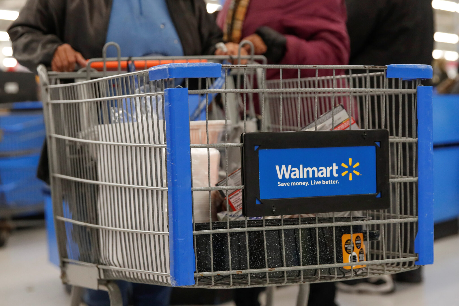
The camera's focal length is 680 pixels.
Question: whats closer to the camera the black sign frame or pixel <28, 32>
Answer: The black sign frame

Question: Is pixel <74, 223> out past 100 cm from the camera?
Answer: Yes

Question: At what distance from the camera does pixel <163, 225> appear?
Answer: 141 cm

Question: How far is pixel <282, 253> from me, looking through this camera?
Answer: 143 cm

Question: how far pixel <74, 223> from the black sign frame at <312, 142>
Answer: 63 cm

